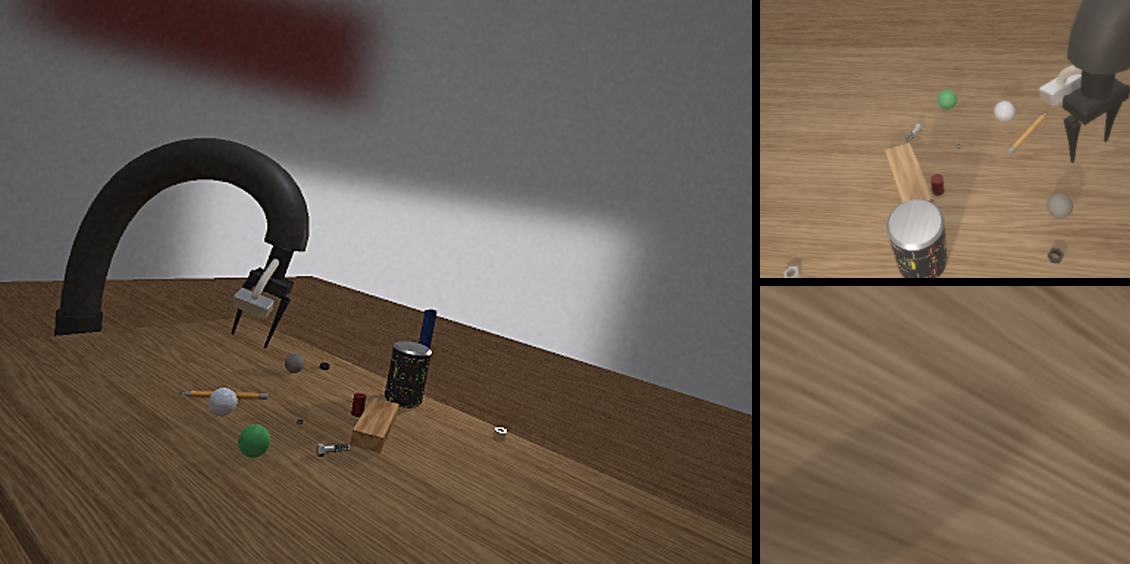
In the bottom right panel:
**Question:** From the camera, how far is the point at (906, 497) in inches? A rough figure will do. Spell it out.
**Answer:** Six inches.

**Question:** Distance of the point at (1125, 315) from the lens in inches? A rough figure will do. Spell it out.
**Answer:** Six inches.

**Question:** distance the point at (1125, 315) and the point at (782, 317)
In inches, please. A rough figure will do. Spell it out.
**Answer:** Four inches.

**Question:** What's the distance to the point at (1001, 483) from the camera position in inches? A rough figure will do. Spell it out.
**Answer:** Six inches.

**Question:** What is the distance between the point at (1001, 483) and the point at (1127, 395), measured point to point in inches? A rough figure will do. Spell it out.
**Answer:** Two inches.

